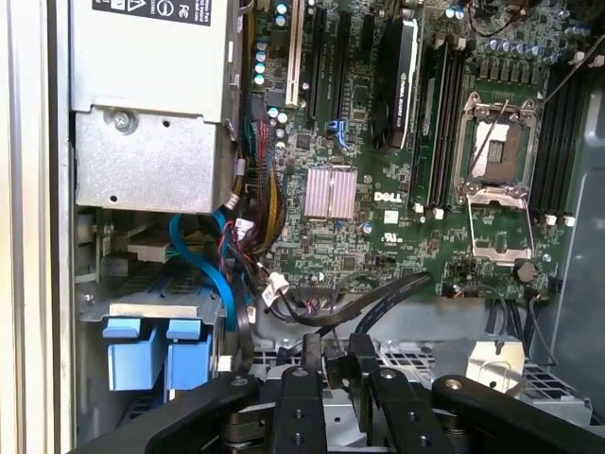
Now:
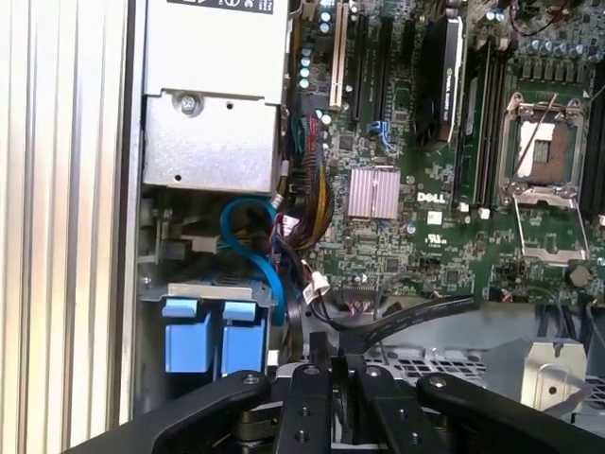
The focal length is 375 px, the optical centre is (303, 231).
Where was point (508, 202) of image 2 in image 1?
[462, 202]
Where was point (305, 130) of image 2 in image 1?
[256, 135]
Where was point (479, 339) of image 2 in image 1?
[433, 331]
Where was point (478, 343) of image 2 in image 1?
[432, 335]
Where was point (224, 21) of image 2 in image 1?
[158, 32]
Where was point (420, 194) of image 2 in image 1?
[377, 193]
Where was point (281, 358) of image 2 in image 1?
[234, 364]
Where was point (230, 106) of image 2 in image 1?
[166, 123]
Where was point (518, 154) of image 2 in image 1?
[473, 154]
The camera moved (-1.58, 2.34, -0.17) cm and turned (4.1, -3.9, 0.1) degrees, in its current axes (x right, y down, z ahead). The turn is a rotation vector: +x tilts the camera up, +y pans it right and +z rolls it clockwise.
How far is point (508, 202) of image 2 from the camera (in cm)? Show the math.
In image 1: (462, 202)
Lens distortion: small
Without the rotation = (462, 202) rotated by (-4.1, 3.9, -0.1) degrees = (492, 228)
Parallax in y = 228 - 202 = 26 px
Pixels from centre = 228 - 231 = -3 px
Depth = (focal length * move down - pixels from centre * move ahead) / parallax = (375 * 2.34 - (-3) * (-0.17)) / 26 = (877.5 - 0.51) / 26 = 876.99 / 26 = 33.7 cm
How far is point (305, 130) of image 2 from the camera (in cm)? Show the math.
In image 1: (256, 135)
Lens distortion: small
Without the rotation = (256, 135) rotated by (-4.1, 3.9, -0.1) degrees = (282, 164)
Parallax in y = 164 - 130 = 34 px
Pixels from centre = 164 - 231 = -67 px
Depth = (focal length * move down - pixels from centre * move ahead) / parallax = (375 * 2.34 - (-67) * (-0.17)) / 34 = (877.5 - 11.39) / 34 = 866.11 / 34 = 25.5 cm
